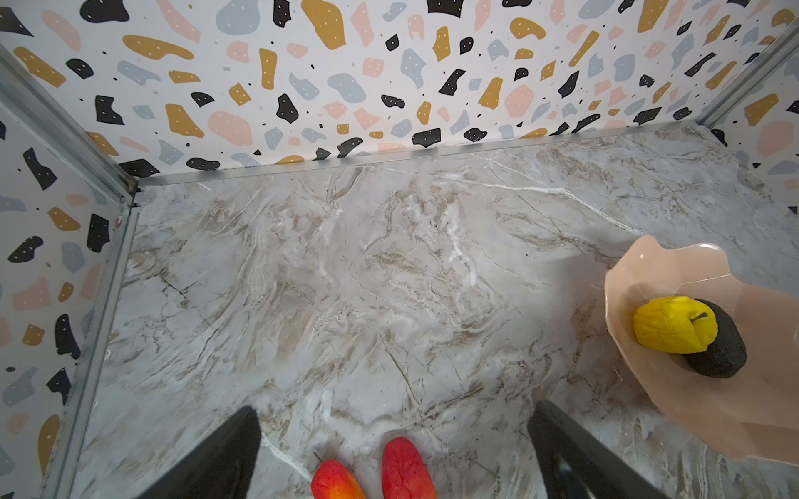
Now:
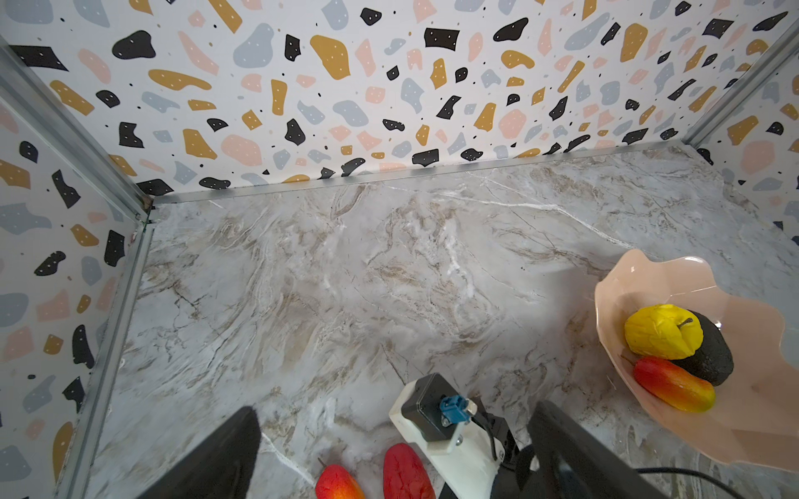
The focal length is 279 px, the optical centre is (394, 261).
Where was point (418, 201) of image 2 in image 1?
[419, 184]
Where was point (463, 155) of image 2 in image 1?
[467, 135]
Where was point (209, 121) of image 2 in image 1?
[193, 95]
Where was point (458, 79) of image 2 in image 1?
[463, 50]
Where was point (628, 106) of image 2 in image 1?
[642, 83]
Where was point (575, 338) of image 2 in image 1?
[581, 328]
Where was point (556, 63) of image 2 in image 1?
[568, 33]
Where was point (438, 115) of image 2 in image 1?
[441, 91]
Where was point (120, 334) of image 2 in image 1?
[106, 323]
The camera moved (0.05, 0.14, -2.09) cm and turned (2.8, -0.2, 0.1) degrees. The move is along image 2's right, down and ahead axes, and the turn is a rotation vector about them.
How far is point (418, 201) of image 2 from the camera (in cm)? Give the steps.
Same point in image 1: (419, 184)
Lens distortion: small
Without the rotation = (419, 184) rotated by (-2.8, 0.2, -0.1) degrees = (420, 198)
Parallax in y = 198 − 201 = -3 px, too small to triangulate
Depth ≈ 50.8 cm
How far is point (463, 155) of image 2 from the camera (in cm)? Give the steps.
Same point in image 1: (467, 135)
Lens distortion: small
Without the rotation = (467, 135) rotated by (-2.8, 0.2, -0.1) degrees = (466, 151)
Parallax in y = 151 − 155 = -4 px, too small to triangulate
Depth ≈ 58.3 cm
